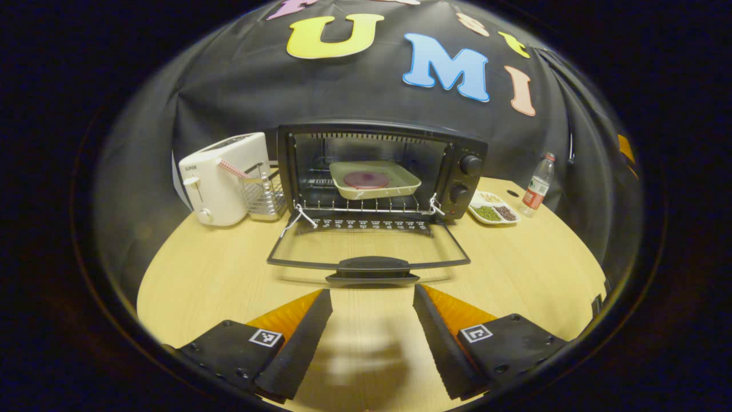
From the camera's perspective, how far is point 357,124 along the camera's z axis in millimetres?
237

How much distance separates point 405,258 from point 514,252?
25.7 cm

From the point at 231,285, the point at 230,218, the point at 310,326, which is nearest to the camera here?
the point at 310,326

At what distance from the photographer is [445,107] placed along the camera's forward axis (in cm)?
49.8

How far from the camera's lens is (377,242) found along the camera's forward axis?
1.029ft

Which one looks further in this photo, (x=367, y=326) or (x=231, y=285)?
(x=231, y=285)

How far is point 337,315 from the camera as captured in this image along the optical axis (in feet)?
0.629

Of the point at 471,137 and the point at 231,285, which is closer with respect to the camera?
the point at 231,285

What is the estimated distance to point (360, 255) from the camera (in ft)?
0.934

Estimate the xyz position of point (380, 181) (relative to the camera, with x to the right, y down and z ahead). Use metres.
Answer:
(0.026, -0.059, 0.336)

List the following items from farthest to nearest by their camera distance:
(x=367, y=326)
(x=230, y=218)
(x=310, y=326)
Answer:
1. (x=230, y=218)
2. (x=367, y=326)
3. (x=310, y=326)

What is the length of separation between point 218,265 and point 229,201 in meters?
0.143

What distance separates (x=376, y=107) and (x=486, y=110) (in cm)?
44.2

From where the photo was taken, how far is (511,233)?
34.1 cm

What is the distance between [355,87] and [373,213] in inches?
17.86

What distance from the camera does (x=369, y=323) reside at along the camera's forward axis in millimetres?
184

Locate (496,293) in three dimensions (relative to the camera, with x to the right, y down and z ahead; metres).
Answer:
(0.210, 0.155, 0.209)

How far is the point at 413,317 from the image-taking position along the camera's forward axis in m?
0.190

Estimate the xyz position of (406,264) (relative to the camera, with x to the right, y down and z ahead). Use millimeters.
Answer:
(52, 79, 218)

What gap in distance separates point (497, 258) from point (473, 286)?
104 millimetres

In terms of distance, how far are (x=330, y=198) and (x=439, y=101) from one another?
1.713 feet

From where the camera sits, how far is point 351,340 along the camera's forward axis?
0.161m

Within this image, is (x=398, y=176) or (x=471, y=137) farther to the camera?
(x=398, y=176)
